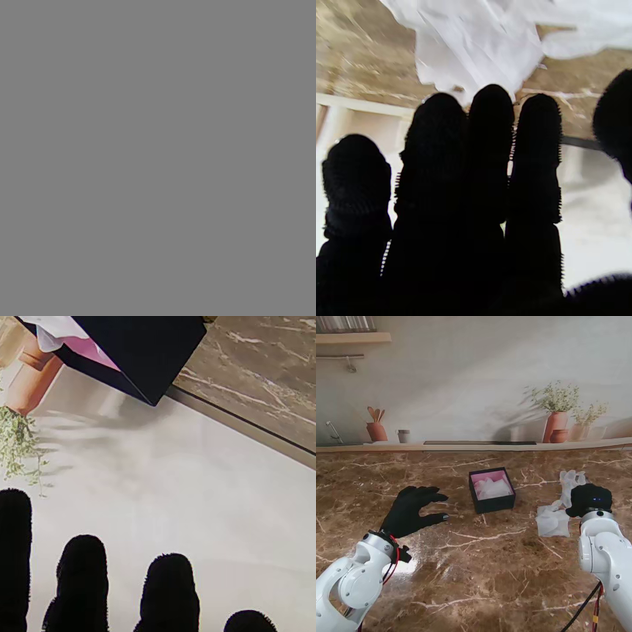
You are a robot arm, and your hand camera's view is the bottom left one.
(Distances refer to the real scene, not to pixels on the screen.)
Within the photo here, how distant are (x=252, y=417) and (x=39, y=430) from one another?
368 millimetres

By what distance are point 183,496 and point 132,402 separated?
175 millimetres

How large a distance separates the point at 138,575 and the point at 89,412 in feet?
0.930

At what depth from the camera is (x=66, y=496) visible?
67.6 centimetres

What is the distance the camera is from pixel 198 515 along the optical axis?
0.614 m

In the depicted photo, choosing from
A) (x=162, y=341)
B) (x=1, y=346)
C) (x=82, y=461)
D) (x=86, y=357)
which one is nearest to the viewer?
(x=162, y=341)

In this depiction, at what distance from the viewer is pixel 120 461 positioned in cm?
66.3

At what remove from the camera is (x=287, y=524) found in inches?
23.02

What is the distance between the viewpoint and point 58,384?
28.30 inches

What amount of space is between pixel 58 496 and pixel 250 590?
328 mm

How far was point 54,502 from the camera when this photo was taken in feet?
2.228

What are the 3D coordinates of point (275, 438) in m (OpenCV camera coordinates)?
(0.144, -0.044, 0.592)

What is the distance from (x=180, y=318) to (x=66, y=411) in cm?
41.3

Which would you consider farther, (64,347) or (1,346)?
(1,346)

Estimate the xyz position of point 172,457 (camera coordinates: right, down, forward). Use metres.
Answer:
(0.018, -0.024, 0.644)

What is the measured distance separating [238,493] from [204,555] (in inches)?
3.84

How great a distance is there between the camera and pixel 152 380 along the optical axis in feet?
1.119

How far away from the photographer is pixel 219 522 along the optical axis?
606mm

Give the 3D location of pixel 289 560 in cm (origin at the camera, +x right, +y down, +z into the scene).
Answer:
(16.1, 11.3, 57.2)

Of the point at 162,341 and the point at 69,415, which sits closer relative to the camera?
the point at 162,341

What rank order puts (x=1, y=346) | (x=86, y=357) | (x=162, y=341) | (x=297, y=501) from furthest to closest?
(x=1, y=346)
(x=297, y=501)
(x=86, y=357)
(x=162, y=341)

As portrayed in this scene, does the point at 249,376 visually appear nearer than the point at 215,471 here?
Yes

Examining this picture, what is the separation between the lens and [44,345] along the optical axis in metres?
0.383
